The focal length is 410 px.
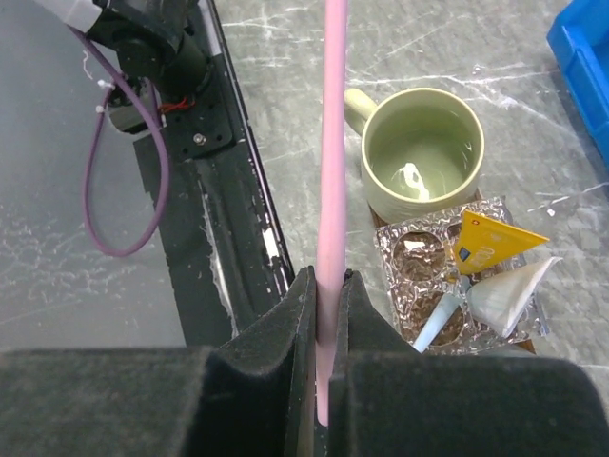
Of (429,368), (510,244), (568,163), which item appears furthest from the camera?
(568,163)

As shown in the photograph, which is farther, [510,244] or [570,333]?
[570,333]

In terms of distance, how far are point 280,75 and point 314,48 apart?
50mm

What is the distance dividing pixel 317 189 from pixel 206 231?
4.87 inches

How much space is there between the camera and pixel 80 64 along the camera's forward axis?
0.532 metres

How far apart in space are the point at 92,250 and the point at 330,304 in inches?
17.26

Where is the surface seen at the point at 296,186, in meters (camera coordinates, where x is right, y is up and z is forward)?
(-0.007, 0.044, 0.438)

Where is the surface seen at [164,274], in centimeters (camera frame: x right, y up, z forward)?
(-14.5, -4.8, 44.9)

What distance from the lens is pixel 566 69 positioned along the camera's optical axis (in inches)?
14.15

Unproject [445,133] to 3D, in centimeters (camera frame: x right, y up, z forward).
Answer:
(12.3, 8.2, 34.8)

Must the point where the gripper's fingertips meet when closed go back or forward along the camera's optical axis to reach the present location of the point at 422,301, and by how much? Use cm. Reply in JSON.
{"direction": "forward", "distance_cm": 13.6}

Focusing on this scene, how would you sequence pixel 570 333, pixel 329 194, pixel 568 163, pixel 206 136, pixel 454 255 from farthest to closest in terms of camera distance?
pixel 206 136, pixel 568 163, pixel 570 333, pixel 454 255, pixel 329 194

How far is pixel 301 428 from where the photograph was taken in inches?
2.60

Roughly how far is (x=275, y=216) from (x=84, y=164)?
240 millimetres

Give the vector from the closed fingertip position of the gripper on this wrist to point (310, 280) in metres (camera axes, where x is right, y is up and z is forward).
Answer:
(-0.008, 0.002, -0.021)

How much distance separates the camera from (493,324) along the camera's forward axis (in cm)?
22.2

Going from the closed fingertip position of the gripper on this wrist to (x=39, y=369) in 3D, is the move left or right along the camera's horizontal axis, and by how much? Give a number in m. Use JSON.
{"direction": "left", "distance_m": 0.031}

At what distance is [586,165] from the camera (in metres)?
0.370

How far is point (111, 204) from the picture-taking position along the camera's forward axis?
482 millimetres

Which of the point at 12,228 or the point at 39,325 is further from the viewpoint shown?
the point at 12,228

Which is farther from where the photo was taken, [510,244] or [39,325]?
[39,325]

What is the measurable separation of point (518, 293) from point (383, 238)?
108mm

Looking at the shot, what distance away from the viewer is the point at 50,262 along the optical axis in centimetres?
48.6

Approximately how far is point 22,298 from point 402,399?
55.7 cm

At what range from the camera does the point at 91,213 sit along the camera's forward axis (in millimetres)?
486

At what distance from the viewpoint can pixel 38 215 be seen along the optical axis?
50.3 centimetres

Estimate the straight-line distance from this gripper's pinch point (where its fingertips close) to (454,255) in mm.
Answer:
165
